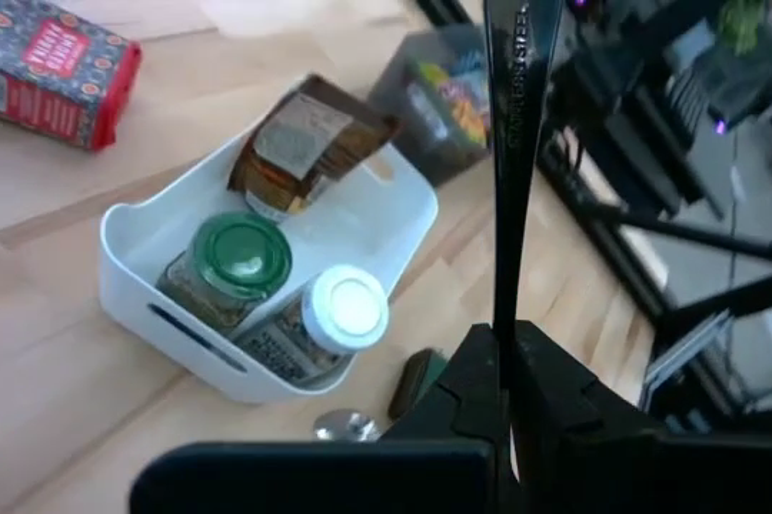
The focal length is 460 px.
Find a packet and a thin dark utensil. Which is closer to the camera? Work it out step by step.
Packet: pixel (323, 130), depth: about 30.2 cm
Thin dark utensil: pixel (523, 22), depth: about 7.9 cm
Comparison: 7.9 < 30.2
Closer to the camera: thin dark utensil
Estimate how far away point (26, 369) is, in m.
0.228
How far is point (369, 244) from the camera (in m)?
0.399
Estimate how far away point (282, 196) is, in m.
0.326
